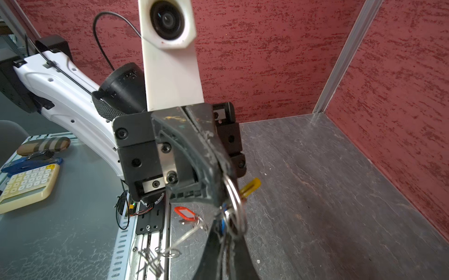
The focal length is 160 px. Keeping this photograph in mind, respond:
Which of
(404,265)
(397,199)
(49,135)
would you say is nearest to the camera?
(404,265)

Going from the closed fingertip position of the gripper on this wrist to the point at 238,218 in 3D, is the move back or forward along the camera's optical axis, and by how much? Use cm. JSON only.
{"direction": "back", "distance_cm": 3.7}

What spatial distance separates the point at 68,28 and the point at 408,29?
95.5 centimetres

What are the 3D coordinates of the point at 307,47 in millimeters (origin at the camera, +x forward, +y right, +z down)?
(587, 320, -312)

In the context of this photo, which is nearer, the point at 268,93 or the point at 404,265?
the point at 404,265

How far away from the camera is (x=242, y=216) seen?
5.8 cm

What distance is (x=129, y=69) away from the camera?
18.0cm

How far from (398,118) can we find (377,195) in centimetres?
23.7

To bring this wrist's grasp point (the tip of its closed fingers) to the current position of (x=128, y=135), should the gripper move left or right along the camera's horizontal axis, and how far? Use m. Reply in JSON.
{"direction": "left", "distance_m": 0.063}

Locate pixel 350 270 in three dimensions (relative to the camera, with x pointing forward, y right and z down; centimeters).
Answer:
(36.9, 30.2, 29.6)

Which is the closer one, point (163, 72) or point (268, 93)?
point (163, 72)

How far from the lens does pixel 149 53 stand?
0.108 meters

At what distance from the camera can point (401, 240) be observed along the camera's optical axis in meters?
0.409

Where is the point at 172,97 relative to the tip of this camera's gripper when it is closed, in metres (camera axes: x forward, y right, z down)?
(0.033, -0.039, -0.080)

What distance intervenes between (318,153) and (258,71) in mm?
375

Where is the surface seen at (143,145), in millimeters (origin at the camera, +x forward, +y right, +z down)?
(115, -57, 7)

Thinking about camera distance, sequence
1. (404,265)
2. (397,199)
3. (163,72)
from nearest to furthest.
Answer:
1. (163,72)
2. (404,265)
3. (397,199)

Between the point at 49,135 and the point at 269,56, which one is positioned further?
the point at 49,135

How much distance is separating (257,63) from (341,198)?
0.508 m

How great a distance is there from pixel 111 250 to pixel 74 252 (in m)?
0.089

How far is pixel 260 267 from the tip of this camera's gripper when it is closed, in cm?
38.1

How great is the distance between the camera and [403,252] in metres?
0.392

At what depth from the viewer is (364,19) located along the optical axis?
535 millimetres

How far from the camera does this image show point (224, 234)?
75mm

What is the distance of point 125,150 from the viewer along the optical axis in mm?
111

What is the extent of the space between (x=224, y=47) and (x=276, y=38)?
7.19 inches

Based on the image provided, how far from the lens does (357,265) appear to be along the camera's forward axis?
1.229 feet
